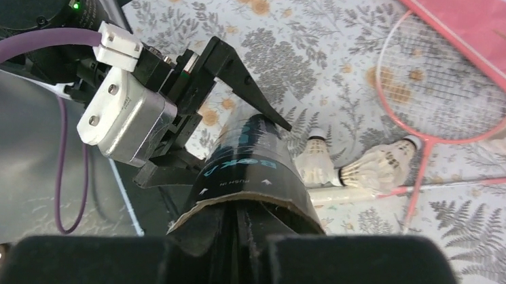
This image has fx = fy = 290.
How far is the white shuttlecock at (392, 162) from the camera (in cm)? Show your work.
Physical size ~ 12.0 cm
Edge pixels: (352, 186), (420, 146)
Apparent size = sqrt((420 - 352)**2 + (186 - 146)**2) = 79 px
Depth = focal length * physical size / apparent size = 290 * 12.0 / 79 = 44.1 cm
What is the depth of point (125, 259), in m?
0.03
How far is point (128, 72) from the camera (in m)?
0.15
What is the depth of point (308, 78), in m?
0.49
